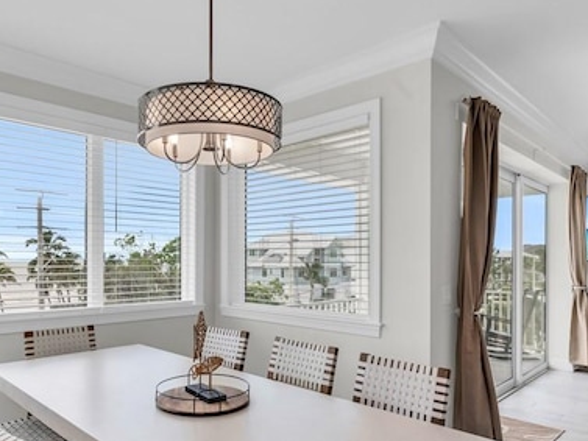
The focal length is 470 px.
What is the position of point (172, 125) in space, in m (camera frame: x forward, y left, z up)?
(1.68, 0.44, 0.34)

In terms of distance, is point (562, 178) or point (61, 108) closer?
point (61, 108)

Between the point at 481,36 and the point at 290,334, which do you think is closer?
the point at 481,36

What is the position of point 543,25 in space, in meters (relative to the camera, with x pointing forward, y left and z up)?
(3.04, -1.46, 1.14)

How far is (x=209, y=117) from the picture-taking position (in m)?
1.65

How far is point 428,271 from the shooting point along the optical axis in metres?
3.00

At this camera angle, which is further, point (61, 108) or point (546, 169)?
point (546, 169)

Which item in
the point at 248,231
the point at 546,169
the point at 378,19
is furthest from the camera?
the point at 546,169

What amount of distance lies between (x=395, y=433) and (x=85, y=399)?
1.28 meters

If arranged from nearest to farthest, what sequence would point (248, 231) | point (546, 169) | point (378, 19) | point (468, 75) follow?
point (378, 19) → point (468, 75) → point (248, 231) → point (546, 169)

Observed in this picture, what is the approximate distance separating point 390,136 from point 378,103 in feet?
0.81

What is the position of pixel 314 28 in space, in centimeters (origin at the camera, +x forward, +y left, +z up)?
(296, -11, 115)

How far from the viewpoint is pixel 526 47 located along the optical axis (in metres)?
3.32

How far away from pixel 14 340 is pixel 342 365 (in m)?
2.32

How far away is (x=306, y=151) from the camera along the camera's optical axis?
3841 mm

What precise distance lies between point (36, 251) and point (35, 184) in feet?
1.58

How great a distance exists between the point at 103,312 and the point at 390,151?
2447mm

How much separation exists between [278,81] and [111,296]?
7.15ft

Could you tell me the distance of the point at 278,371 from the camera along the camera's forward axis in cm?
252

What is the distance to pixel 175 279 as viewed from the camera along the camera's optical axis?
13.5ft

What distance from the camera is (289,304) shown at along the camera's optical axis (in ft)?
12.6

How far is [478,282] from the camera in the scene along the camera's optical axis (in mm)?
3379

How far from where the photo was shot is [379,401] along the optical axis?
2081 millimetres
